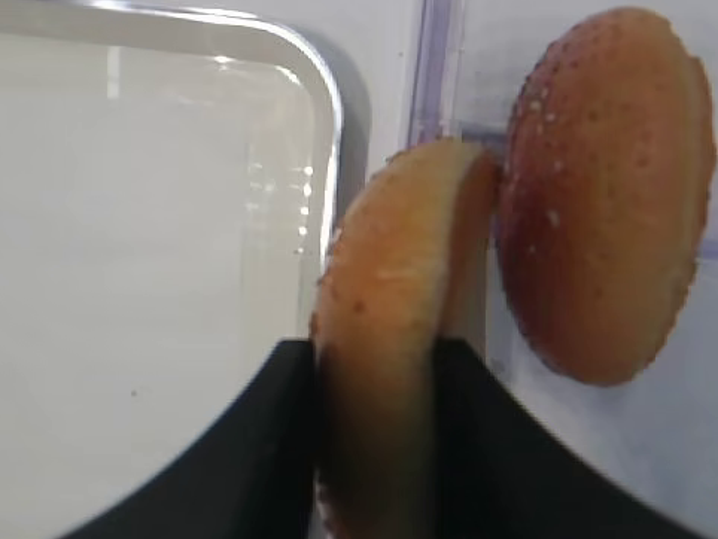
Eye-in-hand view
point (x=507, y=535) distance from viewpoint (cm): 7
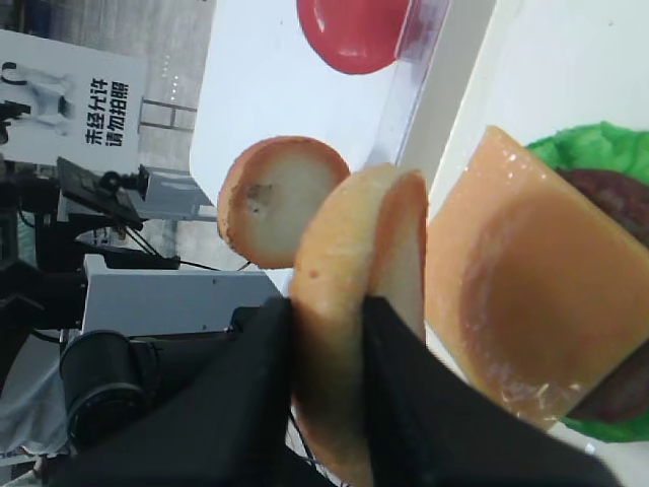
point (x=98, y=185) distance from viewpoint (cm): 124
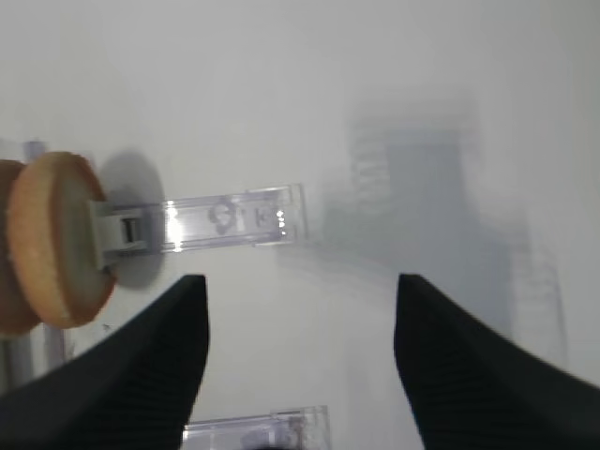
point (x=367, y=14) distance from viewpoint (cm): 30
